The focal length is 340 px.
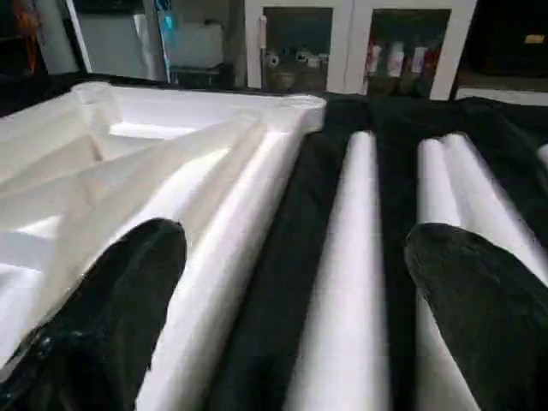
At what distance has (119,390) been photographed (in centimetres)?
6.5

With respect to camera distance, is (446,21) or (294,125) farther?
(446,21)

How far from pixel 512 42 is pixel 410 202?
3.584 feet

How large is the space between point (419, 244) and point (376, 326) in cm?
12.6

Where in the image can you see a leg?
(351, 258)

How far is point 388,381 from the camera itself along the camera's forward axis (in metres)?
0.18

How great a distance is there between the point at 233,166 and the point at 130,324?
0.29 m

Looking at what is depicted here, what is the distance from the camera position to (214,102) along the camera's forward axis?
459 mm

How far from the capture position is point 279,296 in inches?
9.53

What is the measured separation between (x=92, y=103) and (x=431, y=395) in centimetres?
52.2

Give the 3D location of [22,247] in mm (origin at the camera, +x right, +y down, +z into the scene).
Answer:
(-198, 30, 264)

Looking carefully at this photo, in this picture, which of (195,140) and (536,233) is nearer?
(536,233)

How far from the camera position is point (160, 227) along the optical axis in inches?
3.47

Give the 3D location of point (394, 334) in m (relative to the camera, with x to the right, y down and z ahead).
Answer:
(0.072, 0.076, 0.203)

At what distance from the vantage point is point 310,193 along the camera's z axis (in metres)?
0.35

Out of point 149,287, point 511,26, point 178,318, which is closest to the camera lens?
point 149,287

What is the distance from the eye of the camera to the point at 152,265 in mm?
80

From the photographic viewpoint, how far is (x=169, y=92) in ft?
1.58
